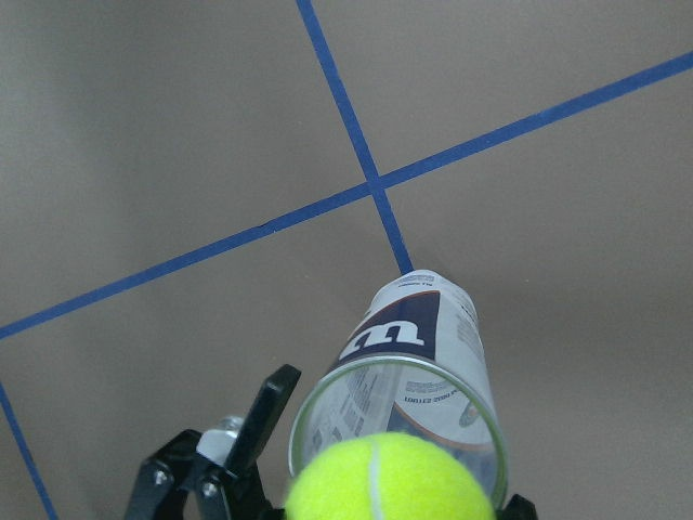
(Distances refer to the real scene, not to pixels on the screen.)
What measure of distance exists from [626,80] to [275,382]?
11.66 inches

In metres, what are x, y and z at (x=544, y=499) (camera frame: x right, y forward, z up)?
(0.148, 0.374, -0.181)

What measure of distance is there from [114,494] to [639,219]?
49.1 cm

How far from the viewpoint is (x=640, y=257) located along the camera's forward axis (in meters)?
0.34

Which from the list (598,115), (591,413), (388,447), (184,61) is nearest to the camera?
(388,447)

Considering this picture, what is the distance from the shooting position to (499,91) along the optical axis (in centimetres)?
34.3

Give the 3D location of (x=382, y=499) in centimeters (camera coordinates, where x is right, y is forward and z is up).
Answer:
(0.9, 13.0, -6.3)

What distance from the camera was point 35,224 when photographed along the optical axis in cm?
43.2

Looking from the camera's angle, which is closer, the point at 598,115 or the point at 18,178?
the point at 598,115

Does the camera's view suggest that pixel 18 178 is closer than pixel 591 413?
No

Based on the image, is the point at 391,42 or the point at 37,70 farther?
the point at 37,70

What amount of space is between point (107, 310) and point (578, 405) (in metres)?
0.39

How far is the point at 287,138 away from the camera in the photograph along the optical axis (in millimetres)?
377

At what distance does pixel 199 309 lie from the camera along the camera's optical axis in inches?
16.22

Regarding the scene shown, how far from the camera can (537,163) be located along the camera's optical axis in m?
0.34

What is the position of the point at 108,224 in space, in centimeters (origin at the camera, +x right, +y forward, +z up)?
(-19.9, 41.8, 2.8)

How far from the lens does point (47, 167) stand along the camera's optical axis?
1.386 ft

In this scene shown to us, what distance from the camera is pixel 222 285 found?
40.5 centimetres

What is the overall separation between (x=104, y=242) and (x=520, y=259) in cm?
33.5

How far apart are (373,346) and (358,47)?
0.790 ft

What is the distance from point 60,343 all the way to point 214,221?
19.0 centimetres

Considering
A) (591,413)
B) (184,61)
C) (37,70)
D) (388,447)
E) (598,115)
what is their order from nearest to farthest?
(388,447)
(598,115)
(591,413)
(184,61)
(37,70)

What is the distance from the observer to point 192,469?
0.20m
